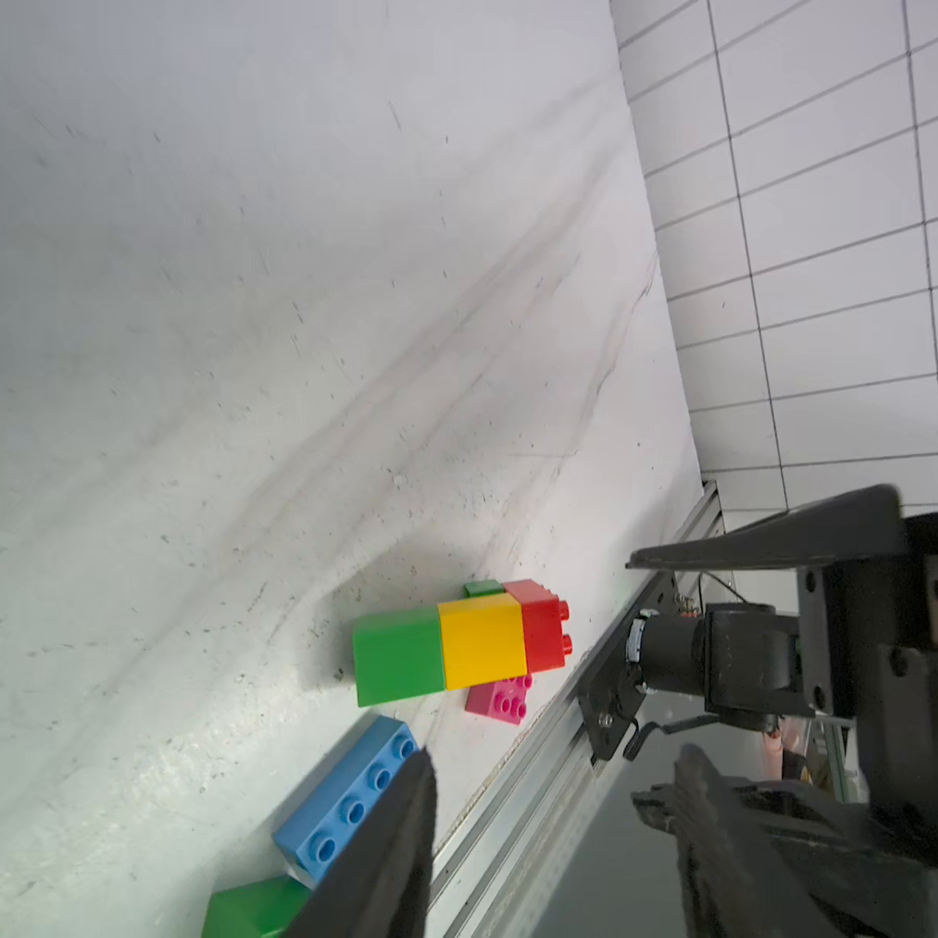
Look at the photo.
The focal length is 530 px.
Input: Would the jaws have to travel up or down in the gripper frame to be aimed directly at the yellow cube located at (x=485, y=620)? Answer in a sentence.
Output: In the gripper frame, pointing straight at the yellow cube located at (x=485, y=620) requires the gripper to move down.
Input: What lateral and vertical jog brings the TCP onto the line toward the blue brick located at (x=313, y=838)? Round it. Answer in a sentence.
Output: Lining up the fingers on the blue brick means moving them 4 inches left and 5 inches down.
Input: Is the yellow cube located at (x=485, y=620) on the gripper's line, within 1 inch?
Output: no
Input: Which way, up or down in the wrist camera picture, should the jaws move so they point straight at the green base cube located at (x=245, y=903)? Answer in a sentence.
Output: To be aimed dead at the green base cube located at (x=245, y=903), I should move in my camera view down.
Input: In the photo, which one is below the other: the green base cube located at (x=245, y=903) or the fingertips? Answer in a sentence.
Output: In the photo, the green base cube located at (x=245, y=903) is below the fingertips.
